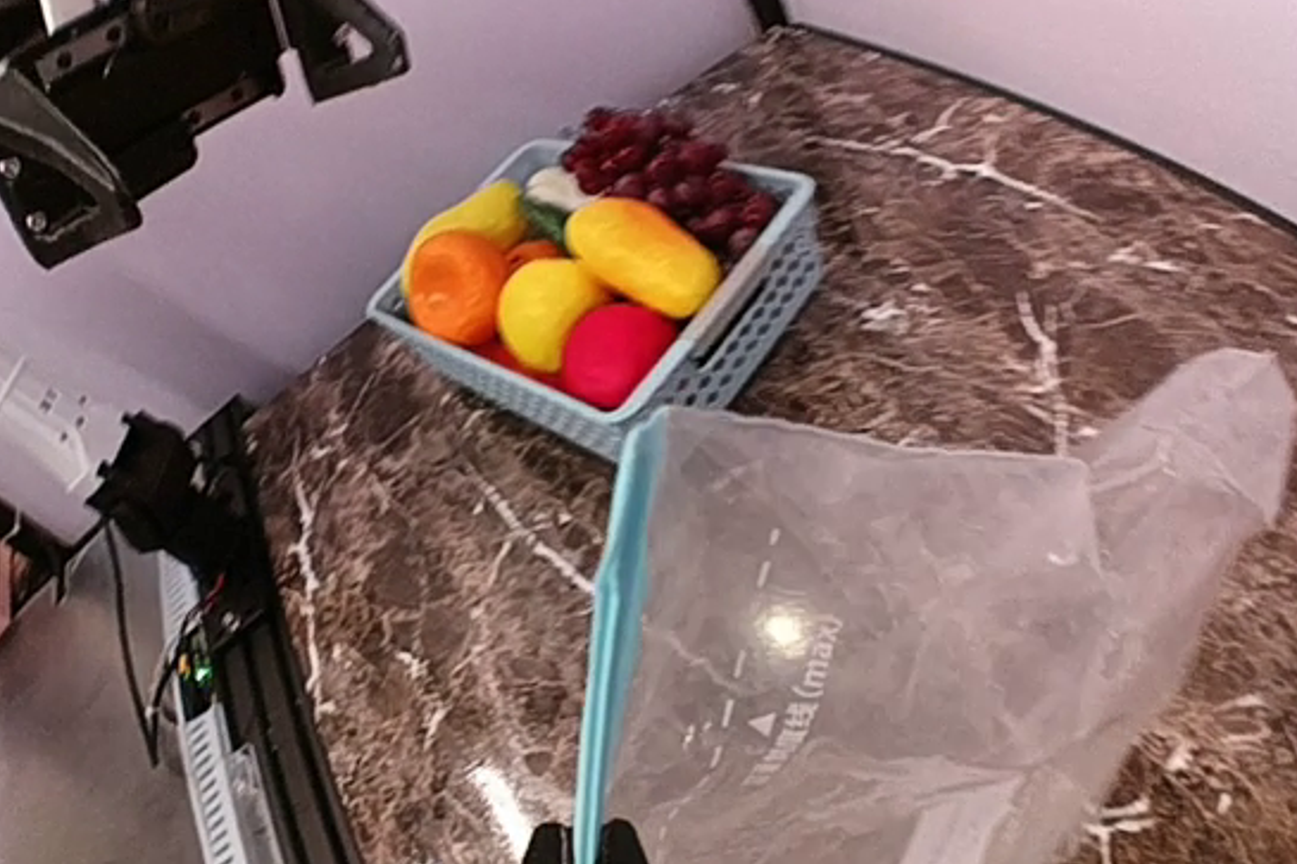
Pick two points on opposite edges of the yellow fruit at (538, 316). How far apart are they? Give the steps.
True size ≈ 7.2 cm
Edges: (513, 354), (576, 262)
Size in the image = sqrt((576 - 513)^2 + (354 - 262)^2) = 112 px
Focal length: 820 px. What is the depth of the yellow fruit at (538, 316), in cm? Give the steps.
Depth = focal length * true size / size in the image = 820 * 7.2 / 112 = 52.7 cm
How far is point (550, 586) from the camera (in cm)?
49.3
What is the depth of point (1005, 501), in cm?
38.5
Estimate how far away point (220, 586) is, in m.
0.624
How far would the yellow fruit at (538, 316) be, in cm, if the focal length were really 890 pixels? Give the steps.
Depth = focal length * true size / size in the image = 890 * 7.2 / 112 = 57.2 cm
